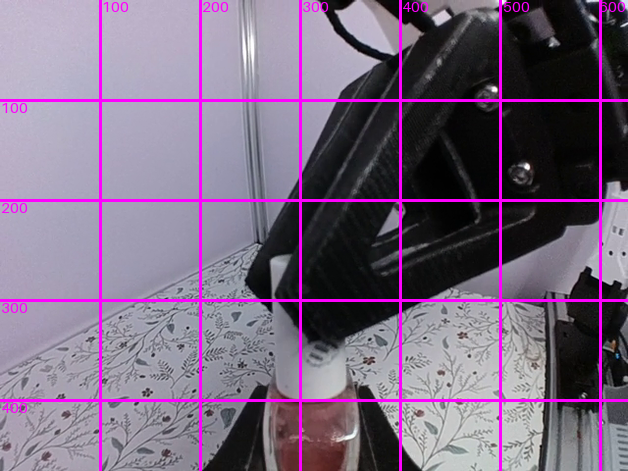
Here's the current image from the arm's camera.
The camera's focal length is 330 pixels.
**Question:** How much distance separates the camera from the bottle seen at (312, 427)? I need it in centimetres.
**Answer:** 6.8 centimeters

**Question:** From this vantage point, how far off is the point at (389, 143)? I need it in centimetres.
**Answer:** 6.2 centimeters

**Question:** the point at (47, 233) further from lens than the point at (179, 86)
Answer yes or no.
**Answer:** No

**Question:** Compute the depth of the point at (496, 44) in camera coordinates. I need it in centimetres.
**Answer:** 6.3 centimeters

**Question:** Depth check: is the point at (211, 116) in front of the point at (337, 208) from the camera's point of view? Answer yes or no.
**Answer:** No

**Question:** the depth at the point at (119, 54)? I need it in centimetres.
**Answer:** 50.4 centimeters

